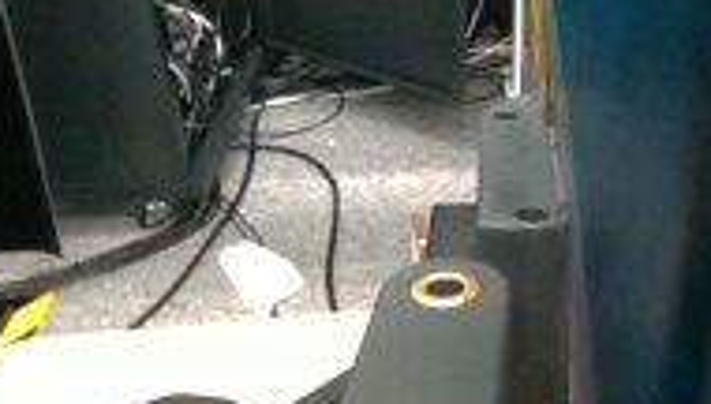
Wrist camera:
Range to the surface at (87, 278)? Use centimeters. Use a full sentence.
The surface at (87, 278) sits 153.0 cm from the camera.

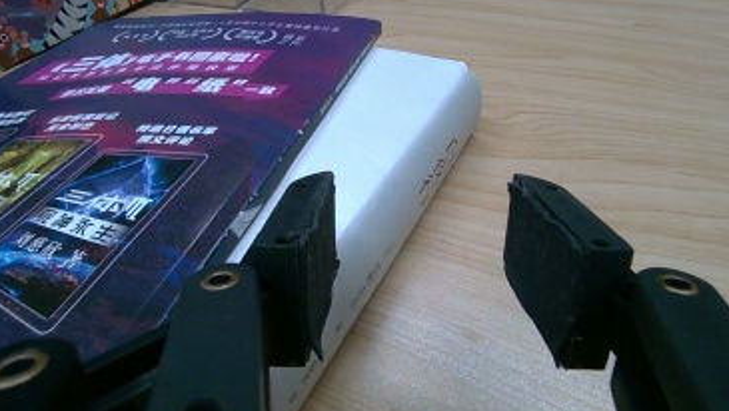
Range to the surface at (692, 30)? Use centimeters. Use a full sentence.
The surface at (692, 30) sits 27.7 cm from the camera.

